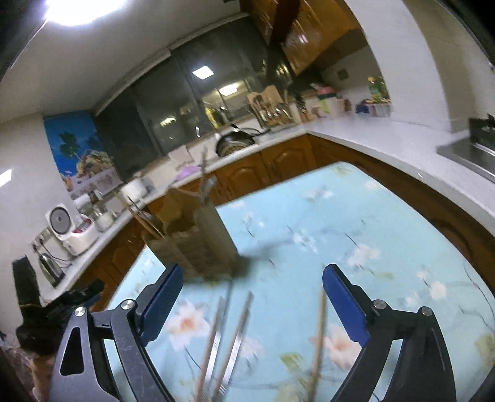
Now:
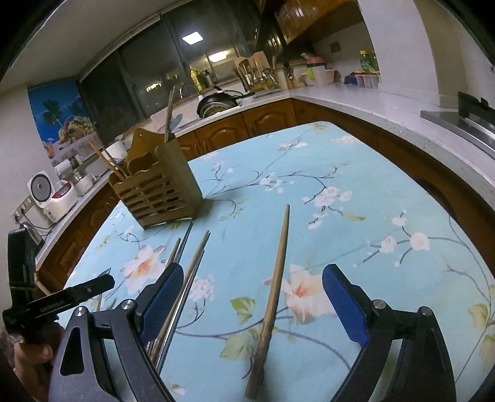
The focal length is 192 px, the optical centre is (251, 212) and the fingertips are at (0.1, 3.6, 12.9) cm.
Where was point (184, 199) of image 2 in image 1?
[222, 259]
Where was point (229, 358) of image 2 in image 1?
out of view
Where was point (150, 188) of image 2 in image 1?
[188, 250]
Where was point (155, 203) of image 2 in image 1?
[193, 262]
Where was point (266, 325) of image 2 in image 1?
[312, 375]
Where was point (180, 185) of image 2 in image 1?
[217, 246]
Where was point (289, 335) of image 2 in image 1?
[333, 382]
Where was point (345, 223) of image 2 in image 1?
[376, 282]
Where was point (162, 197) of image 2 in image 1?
[200, 257]
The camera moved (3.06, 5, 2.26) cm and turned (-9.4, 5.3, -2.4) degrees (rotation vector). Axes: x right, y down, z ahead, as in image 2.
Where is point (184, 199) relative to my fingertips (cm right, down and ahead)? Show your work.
Match in image 1: (222, 259)
Lens distortion: too large to triangulate
Estimated depth ~ 30.3 cm
Right of the camera ~ -11.0 cm
Down from the camera ~ -2.1 cm
From the fingertips = (right, down, depth) - fingertips = (-11.0, -2.1, 30.3) - (0.1, 3.6, 12.9) = (-11.1, -5.7, 17.4) cm
If I closed now, would that point be between the fingertips? no
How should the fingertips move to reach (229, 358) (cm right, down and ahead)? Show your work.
Match in image 1: out of view, so can't triangulate
Estimated depth ~ 12.8 cm
Right of the camera ~ -1.9 cm
Down from the camera ~ 12.7 cm
From the fingertips = (right, down, depth) - fingertips = (-1.9, 12.7, 12.8) - (0.1, 3.6, 12.9) = (-2.0, 9.1, -0.1) cm
If I closed now, would that point be between the fingertips? no
